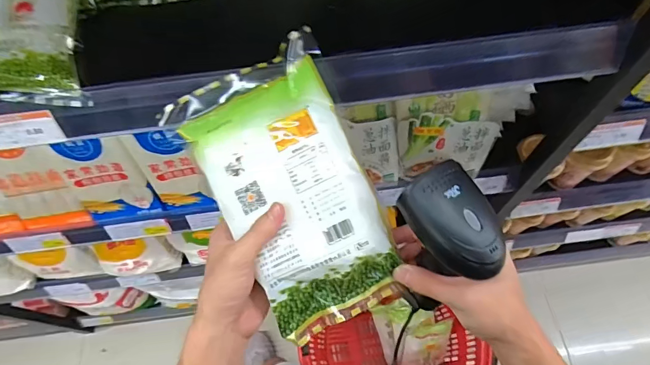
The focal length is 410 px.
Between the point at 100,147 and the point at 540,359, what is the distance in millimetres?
568

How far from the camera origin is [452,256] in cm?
30.6

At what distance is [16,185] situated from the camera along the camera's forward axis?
1.978 feet

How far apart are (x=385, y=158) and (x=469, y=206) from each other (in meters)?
0.323

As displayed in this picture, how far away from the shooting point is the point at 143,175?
0.602 meters

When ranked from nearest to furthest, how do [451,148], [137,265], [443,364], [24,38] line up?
[24,38]
[451,148]
[137,265]
[443,364]

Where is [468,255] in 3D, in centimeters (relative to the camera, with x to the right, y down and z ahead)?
(10.6, 5.4, 30.3)

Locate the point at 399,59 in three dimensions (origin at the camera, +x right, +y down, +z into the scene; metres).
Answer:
(0.101, -0.169, 0.560)

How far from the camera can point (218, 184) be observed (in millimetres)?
368

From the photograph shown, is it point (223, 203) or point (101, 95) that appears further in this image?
point (101, 95)

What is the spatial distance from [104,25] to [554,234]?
3.587ft

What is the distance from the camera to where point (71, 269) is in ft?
2.788

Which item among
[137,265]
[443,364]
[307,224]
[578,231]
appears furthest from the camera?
[443,364]

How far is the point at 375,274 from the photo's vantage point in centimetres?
35.9

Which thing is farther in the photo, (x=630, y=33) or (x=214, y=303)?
(x=630, y=33)

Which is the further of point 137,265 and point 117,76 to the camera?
point 137,265

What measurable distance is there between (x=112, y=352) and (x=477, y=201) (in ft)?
4.702

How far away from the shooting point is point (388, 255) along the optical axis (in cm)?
34.8

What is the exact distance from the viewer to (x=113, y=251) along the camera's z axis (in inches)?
32.17

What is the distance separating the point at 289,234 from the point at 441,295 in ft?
0.440

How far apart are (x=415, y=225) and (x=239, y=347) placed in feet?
0.617

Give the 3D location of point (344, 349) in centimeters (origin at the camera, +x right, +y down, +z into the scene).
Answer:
(6.0, 52.2, 127.4)

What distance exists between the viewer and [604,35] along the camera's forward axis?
1.432 ft
